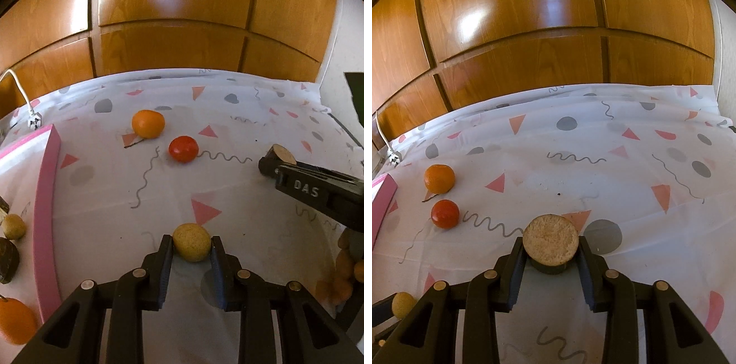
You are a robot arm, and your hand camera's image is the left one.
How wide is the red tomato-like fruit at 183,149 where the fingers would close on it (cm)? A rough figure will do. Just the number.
3
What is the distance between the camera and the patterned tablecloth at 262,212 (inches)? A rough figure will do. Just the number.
6
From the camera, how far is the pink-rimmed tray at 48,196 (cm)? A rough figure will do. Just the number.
12
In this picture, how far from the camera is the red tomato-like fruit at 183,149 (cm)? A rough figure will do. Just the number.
17
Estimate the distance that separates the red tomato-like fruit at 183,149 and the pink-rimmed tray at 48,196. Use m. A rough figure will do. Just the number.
0.14
